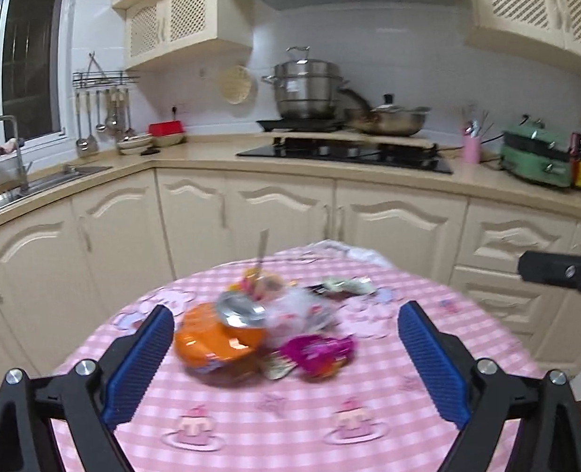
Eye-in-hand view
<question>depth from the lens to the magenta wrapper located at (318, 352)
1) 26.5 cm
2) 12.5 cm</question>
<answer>1</answer>
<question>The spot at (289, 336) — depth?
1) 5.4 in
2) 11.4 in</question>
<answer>2</answer>
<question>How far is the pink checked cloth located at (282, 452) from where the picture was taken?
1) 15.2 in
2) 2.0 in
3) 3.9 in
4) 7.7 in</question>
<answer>4</answer>
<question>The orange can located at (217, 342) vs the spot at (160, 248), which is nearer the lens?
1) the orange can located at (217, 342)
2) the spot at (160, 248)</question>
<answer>1</answer>
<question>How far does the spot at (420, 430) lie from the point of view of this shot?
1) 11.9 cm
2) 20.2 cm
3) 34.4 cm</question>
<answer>2</answer>
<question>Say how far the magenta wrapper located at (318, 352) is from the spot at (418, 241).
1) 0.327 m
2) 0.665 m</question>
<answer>2</answer>
